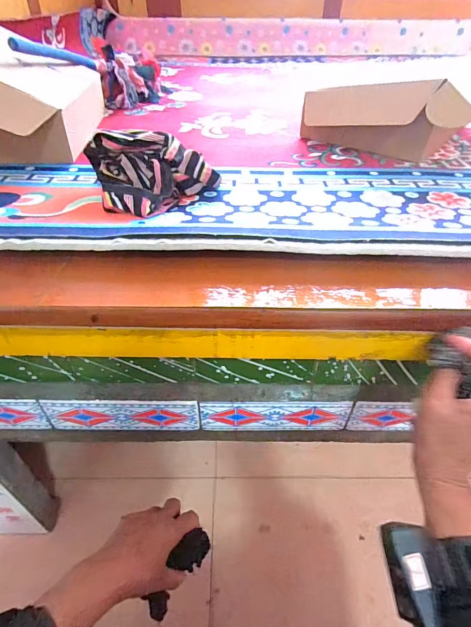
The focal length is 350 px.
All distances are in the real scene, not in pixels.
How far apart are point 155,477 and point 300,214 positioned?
0.724m

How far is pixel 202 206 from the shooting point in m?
0.494

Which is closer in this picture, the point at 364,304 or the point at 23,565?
the point at 364,304

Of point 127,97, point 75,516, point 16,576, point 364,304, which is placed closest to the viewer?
point 364,304

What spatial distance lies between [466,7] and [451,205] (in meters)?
1.963

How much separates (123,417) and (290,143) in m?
0.619

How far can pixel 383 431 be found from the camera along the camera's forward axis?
0.490 metres

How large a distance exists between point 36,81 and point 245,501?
0.955 metres

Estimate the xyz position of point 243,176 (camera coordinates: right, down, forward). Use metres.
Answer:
(0.013, -0.231, 0.591)

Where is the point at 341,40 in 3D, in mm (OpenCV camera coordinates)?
(532, -1371, 1761)

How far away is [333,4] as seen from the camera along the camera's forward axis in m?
1.707

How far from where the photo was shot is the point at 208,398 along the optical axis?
45.1cm

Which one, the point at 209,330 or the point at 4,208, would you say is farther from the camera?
the point at 4,208

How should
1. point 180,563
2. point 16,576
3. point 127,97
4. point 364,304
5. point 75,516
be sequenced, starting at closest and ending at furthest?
point 364,304
point 180,563
point 16,576
point 75,516
point 127,97

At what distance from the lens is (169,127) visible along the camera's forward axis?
2.626 feet

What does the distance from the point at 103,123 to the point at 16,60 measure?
0.186 metres

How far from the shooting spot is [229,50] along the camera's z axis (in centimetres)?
178.3

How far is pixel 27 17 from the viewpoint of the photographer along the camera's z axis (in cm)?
109.7

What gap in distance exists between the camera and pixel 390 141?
646 millimetres

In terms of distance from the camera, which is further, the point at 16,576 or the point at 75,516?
the point at 75,516

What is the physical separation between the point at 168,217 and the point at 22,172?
0.332 metres

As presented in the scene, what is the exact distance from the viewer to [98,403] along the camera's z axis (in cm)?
44.8

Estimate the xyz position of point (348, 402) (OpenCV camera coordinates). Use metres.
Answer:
(0.147, 0.116, 0.456)
